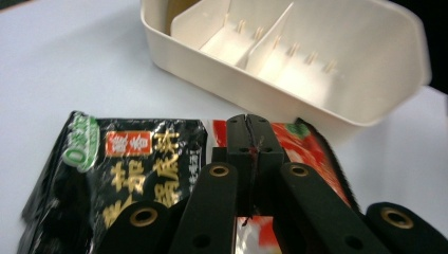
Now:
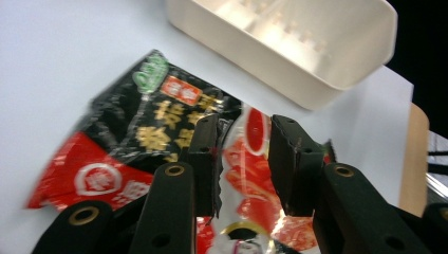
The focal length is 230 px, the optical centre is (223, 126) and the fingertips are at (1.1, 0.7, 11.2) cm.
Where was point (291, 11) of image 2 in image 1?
[292, 31]
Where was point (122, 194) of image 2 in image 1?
out of view
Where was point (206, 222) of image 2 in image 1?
out of view
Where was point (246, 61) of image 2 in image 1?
[244, 100]
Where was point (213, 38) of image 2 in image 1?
[203, 78]
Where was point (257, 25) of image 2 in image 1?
[251, 58]
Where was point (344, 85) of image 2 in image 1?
[367, 118]
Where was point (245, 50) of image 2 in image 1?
[241, 87]
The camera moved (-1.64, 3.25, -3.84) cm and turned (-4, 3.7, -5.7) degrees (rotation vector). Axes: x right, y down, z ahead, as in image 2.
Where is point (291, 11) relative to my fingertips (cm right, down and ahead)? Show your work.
In image 1: (292, 31)
Lens distortion: small, but the parallax is too slight for a reliable depth
Depth: about 31.0 cm
Right of the camera: about 9.3 cm
Down from the camera: about -15.7 cm
From the fingertips = (right, down, depth) - fingertips = (9.3, -15.7, 31.0) - (1.1, 0.7, 11.2) = (8.2, -16.4, 19.8) cm
Between the fingers? no
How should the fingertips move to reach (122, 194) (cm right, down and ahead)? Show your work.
In image 1: out of view, so can't triangulate
Depth: about 14.6 cm
Right of the camera = (x - centre x) * depth / focal length = (122 - 223) * 14.6 / 230 = -6.4 cm
Down from the camera = (y - centre y) * depth / focal length = (194 - 126) * 14.6 / 230 = 4.3 cm
From the fingertips = (right, down, depth) - fingertips = (-6.4, 4.3, 14.6) - (1.1, 0.7, 11.2) = (-7.5, 3.6, 3.4) cm
Between the fingers? no
